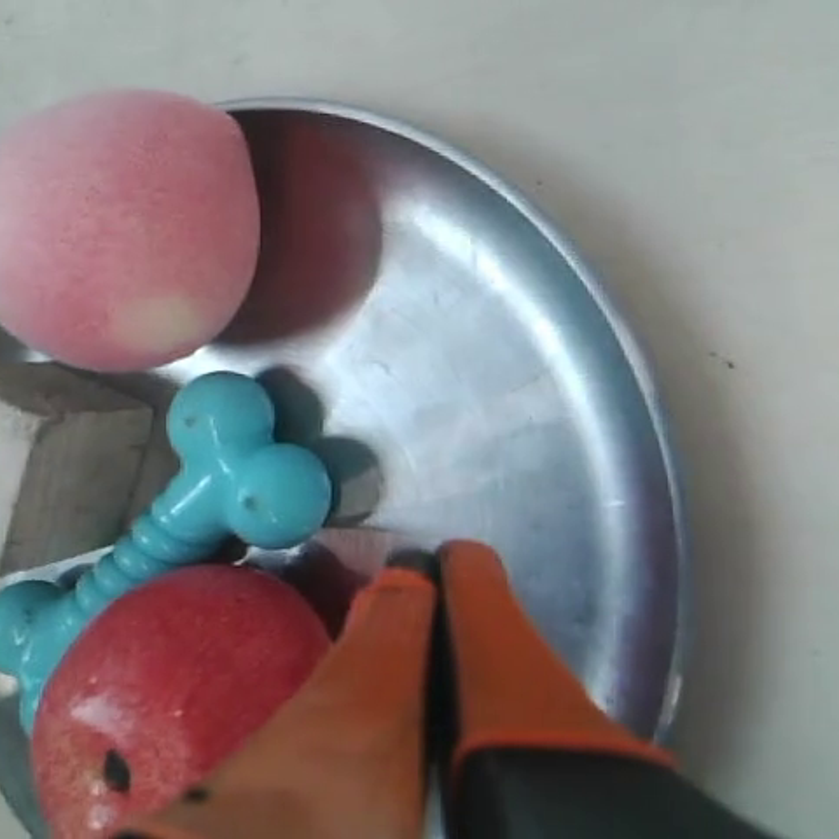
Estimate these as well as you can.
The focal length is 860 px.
<question>The apple seen at (165, 680): still ahead of the fingertips after they advance 0.1 m in the direction they face?
Options: Yes | No</question>
<answer>No</answer>
<question>Does the plate seen at (481, 350) appear on the left or right relative to the tool tip?
Options: left | right</question>
<answer>right</answer>
<question>Please say whether the apple seen at (165, 680) lies to the right of the robot's hand.
Options: No | Yes</question>
<answer>No</answer>
<question>Along the gripper frame's vertical axis, how far is the apple seen at (165, 680) from where the gripper points?
Options: up 0.066 m | down 0.066 m</question>
<answer>down 0.066 m</answer>
